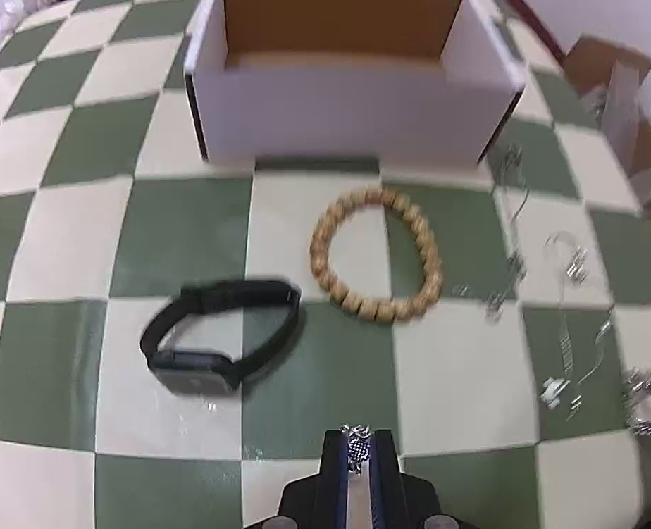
the depth at the spot at pixel (356, 342)?

The spot at pixel (356, 342) sits about 21 centimeters away.

How far into the scene is the spot at pixel (155, 420), counting from the camera?

Estimated at 18 centimeters.

the depth at the spot at pixel (303, 366)?

20 centimeters.

i need the depth for the spot at pixel (77, 236)

22 centimeters or so.

Estimate the distance that separates the spot at pixel (303, 366) and the spot at pixel (139, 65).

27 centimeters

Depth estimate for the spot at pixel (150, 463), please.

Somewhere near 17 centimeters.

Of the spot at pixel (139, 65) and the spot at pixel (470, 128), which has the smaller depth?

The spot at pixel (470, 128) sits closer.

need distance the spot at pixel (470, 128) to the spot at pixel (155, 420)

I get 23 centimeters.

